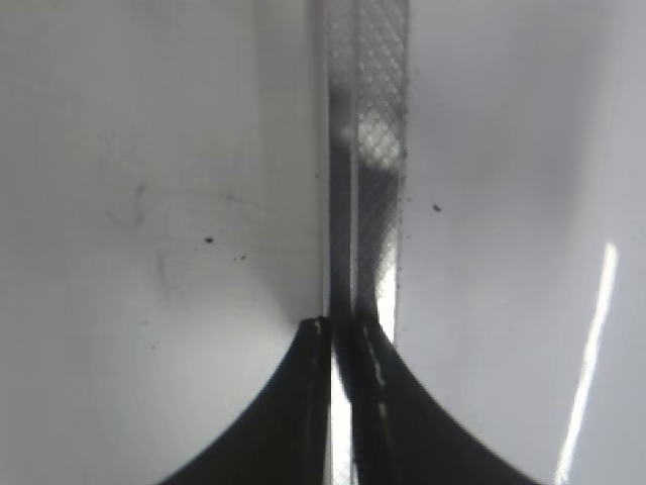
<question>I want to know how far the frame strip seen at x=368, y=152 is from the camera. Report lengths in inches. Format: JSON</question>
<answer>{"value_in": 4}</answer>
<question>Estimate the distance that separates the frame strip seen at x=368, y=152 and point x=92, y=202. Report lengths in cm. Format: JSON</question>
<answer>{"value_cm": 6}</answer>
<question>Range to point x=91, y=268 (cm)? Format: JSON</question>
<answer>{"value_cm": 12}</answer>
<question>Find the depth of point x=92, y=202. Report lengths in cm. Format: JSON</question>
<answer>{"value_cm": 11}</answer>
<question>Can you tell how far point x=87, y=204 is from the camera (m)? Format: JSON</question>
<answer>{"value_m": 0.11}</answer>
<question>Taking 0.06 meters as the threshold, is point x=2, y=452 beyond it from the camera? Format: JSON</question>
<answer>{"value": true}</answer>
